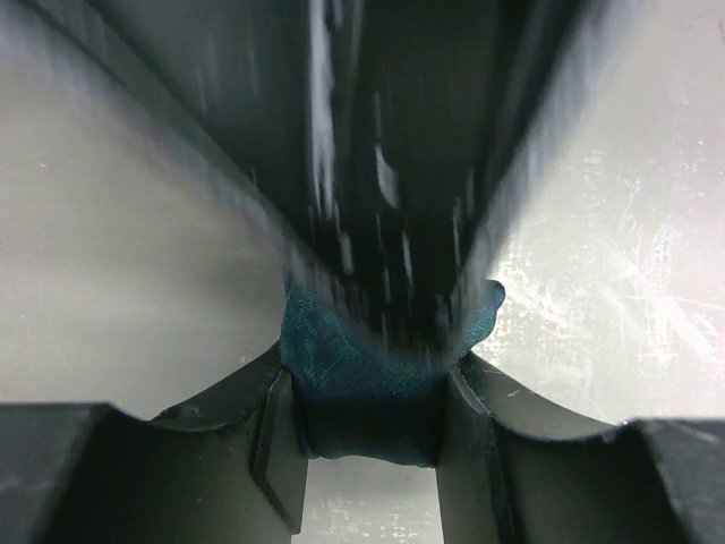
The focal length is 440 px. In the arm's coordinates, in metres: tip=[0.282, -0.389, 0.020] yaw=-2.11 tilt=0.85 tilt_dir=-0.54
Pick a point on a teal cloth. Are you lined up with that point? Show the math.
Teal cloth: at (370, 402)
Where the gripper would land, going straight down: (371, 329)
Error right in the image ≈ 0.001 m
Error up in the image ≈ -0.012 m
Image right, in the arm's axes = (cos(yaw), sin(yaw)) = (cos(-2.11), sin(-2.11)) = (-0.513, -0.858)
Image up, in the arm's axes = (-sin(yaw), cos(yaw)) = (0.858, -0.513)
Move = error right × image right + error up × image up = 0.001 × (-0.513, -0.858) + (-0.012) × (0.858, -0.513) = (-0.011, 0.005) m
Goal = tip + move = (0.282, -0.389) + (-0.011, 0.005) = (0.271, -0.384) m
Distance to move = √((-0.011)² + 0.005²) = 0.012 m
Lined up (within 0.02 m)? 0.012 < 0.02, so yes
